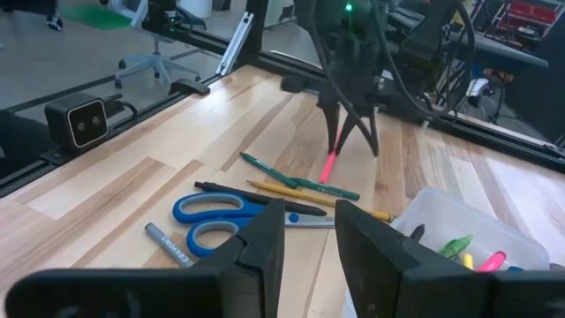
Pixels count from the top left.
Q: So how far away from us is pixel [494, 88] in this picture? Reply in plain English.
A: Its depth is about 3.391 meters.
Q: So how far away from us is pixel [122, 134] in this picture? Reply in plain English.
A: Its depth is about 0.350 meters.
Q: So how far away from us is pixel [536, 144] in this picture? Reply in plain English.
A: Its depth is about 0.637 meters.
Q: So how far away from us is pixel [110, 239] in this picture? Reply in plain English.
A: Its depth is about 0.235 meters.
Q: So how far away from us is pixel [350, 76] in this picture? Reply in plain English.
A: Its depth is about 0.334 meters.
Q: So how far away from us is pixel [278, 271] in this picture? Reply in plain English.
A: Its depth is about 0.084 meters.
Q: What's the camera depth reading for pixel [259, 184]? Reply in plain English.
A: I'd estimate 0.331 meters.
